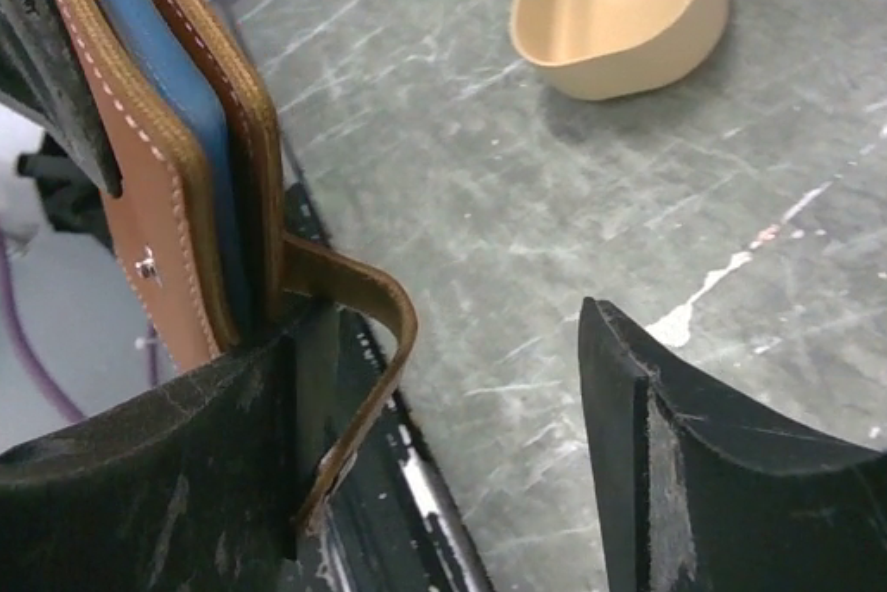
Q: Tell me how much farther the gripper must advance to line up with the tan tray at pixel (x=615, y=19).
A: 26.0 cm
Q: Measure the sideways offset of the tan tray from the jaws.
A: 7.5 cm to the right
